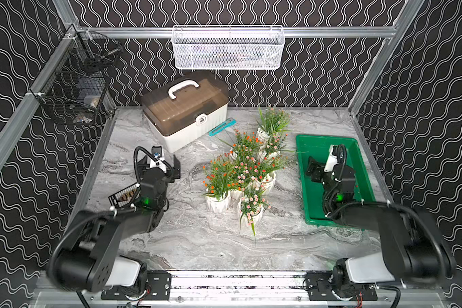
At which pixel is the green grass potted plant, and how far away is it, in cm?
(274, 119), 102.0 cm
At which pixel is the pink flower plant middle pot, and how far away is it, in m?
(276, 142), 0.924 m
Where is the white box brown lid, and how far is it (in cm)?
(176, 112), 92.2 cm
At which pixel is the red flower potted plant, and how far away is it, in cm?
(246, 143), 91.5 cm
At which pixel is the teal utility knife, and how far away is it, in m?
(229, 122), 1.154 m
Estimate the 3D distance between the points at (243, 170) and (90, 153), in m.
0.684
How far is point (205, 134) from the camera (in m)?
1.105
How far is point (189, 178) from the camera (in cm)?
99.1
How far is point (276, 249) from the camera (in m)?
0.829
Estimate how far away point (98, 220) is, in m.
0.503
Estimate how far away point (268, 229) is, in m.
0.868
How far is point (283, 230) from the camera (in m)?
0.867
